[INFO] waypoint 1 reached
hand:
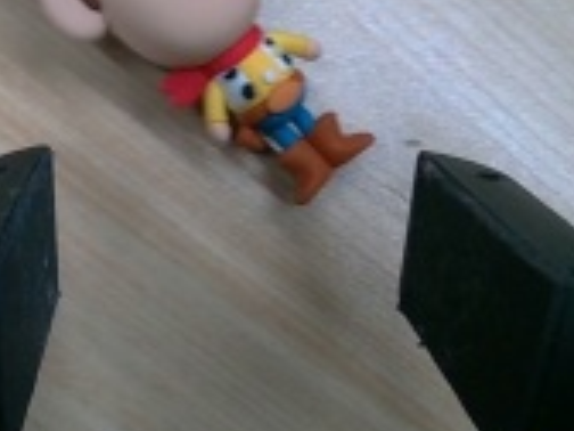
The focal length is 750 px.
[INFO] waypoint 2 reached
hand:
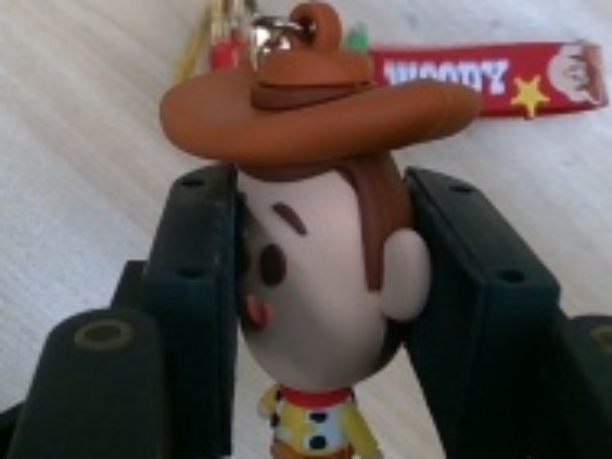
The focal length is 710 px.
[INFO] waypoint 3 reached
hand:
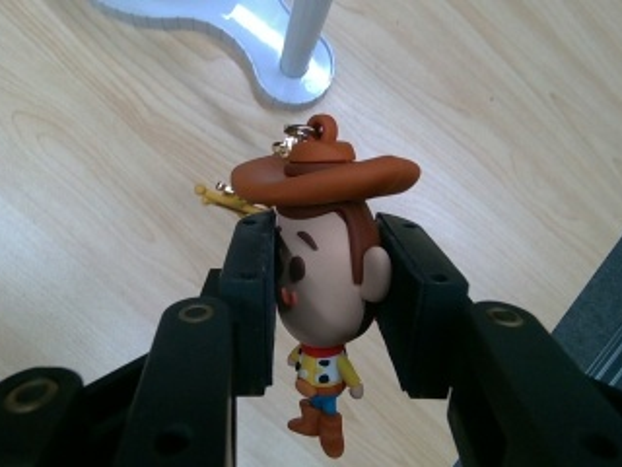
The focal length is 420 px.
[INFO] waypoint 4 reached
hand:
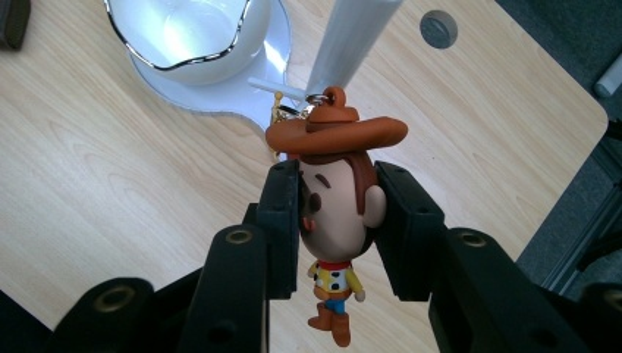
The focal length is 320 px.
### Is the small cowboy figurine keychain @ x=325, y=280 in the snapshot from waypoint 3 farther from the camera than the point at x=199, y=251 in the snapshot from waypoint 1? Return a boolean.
false

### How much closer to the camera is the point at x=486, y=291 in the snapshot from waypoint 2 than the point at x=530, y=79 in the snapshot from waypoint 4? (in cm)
32.6 cm

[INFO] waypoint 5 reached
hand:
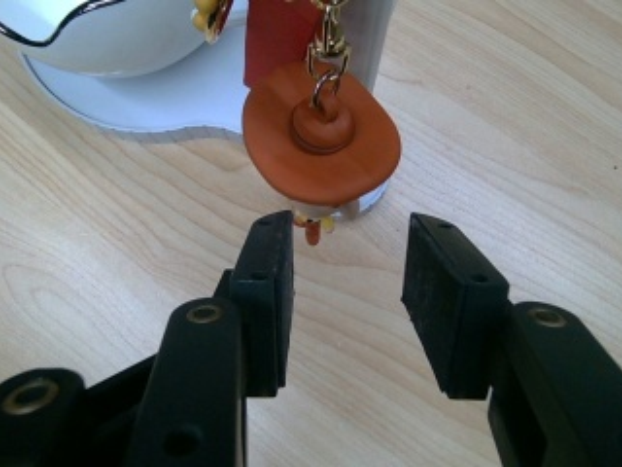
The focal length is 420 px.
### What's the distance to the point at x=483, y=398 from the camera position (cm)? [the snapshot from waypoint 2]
8.0 cm

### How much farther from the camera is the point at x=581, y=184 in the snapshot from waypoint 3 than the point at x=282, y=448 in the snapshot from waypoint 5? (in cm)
13.1 cm

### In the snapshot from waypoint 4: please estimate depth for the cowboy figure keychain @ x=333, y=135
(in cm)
8.9 cm

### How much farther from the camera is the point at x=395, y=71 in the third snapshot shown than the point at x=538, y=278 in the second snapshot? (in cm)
24.7 cm

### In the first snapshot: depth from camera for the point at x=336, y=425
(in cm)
12.4 cm

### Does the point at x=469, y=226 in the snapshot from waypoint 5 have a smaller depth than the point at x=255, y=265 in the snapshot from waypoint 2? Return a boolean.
false

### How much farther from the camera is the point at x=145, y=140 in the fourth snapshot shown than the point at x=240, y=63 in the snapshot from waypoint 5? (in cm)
8.8 cm

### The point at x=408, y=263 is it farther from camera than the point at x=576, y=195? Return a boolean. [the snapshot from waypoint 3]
false

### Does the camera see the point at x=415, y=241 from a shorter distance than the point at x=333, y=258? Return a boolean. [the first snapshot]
true

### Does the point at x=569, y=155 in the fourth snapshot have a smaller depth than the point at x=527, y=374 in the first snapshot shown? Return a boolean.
false

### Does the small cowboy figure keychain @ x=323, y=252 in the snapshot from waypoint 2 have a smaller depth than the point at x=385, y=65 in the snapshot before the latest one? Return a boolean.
true

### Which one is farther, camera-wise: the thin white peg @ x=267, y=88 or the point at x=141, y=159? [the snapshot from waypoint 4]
the point at x=141, y=159

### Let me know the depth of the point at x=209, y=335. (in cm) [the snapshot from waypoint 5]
6.6 cm

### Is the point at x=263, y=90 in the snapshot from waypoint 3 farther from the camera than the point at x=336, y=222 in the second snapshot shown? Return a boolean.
true

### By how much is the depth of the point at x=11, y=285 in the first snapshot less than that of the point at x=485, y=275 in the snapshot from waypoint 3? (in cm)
25.8 cm

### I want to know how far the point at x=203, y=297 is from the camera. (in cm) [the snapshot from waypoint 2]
7.5 cm

